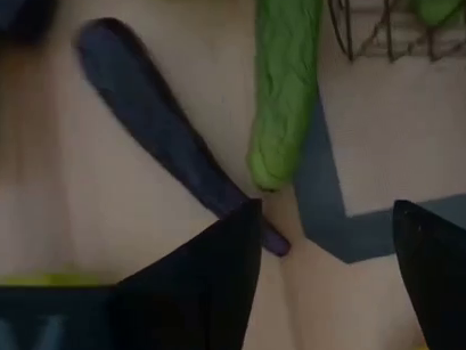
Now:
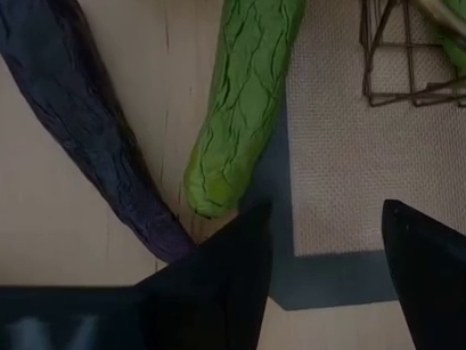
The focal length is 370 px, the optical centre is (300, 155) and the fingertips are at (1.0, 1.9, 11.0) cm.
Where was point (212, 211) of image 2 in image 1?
[275, 185]
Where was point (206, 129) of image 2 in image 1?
[259, 118]
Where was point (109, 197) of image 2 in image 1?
[191, 187]
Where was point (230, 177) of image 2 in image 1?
[284, 153]
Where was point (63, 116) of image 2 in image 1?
[147, 131]
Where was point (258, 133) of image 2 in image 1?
[300, 114]
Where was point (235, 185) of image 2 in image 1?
[289, 159]
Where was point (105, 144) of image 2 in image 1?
[182, 146]
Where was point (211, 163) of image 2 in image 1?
[267, 145]
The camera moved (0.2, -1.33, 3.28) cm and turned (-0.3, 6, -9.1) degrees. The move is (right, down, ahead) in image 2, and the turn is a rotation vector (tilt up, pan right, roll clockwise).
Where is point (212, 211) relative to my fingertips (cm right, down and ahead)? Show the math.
Match in image 1: (275, 185)
Lens distortion: small
With the camera's turn undone = (275, 185) rotated by (0.3, -6, 9.1) degrees = (231, 176)
Parallax in y = 176 − 211 = -35 px
Pixels from centre = 176 − 155 = 21 px
Depth = (focal length × move down − pixels from centre × move ahead) ÷ parallax = (370 × (-1.33) − 21 × 3.28) ÷ (-35) = (-492.1 − 68.88) ÷ (-35) = -560.98 ÷ (-35) = 16.0 cm
Right of the camera = (x − centre x) × depth ÷ focal length = (212 − 300) × 16.0 ÷ 370 = -3.8 cm
Down from the camera = (y − centre y) × depth ÷ focal length = (211 − 155) × 16.0 ÷ 370 = 2.4 cm
From the fingertips = (right, down, depth) − fingertips = (-3.8, 2.4, 16.0) − (1.0, 1.9, 11.0) = (-4.8, 0.5, 5.0) cm
Between the fingers? no
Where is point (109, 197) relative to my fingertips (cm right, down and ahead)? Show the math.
Match in image 1: (191, 187)
Lens distortion: small
With the camera's turn undone = (191, 187) rotated by (0.3, -6, 9.1) degrees = (144, 165)
Parallax in x = 144 − 109 = 35 px
Pixels from centre = 144 − 300 = -156 px
Depth = (focal length × move right − pixels from centre × move ahead) ÷ parallax = (370 × 0.2 − (-156) × 3.28) ÷ 35 = (74 − (-511.68)) ÷ 35 = 585.68 ÷ 35 = 16.7 cm
Right of the camera = (x − centre x) × depth ÷ focal length = (109 − 300) × 16.7 ÷ 370 = -8.6 cm
Down from the camera = (y − centre y) × depth ÷ focal length = (197 − 155) × 16.7 ÷ 370 = 1.9 cm
From the fingertips = (right, down, depth) − fingertips = (-8.6, 1.9, 16.7) − (1.0, 1.9, 11.0) = (-9.6, 0.0, 5.7) cm
Between the fingers? no
